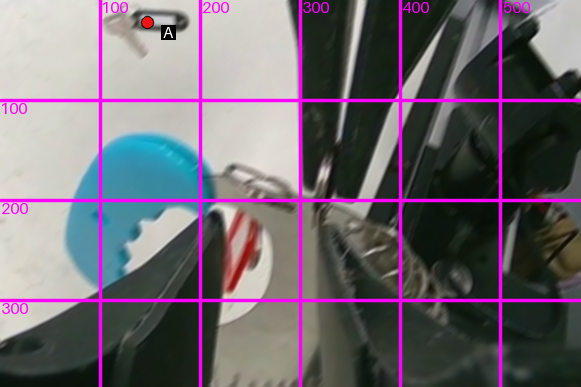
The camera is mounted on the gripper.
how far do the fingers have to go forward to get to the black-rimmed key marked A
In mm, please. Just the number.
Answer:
343
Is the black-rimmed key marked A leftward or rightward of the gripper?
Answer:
left
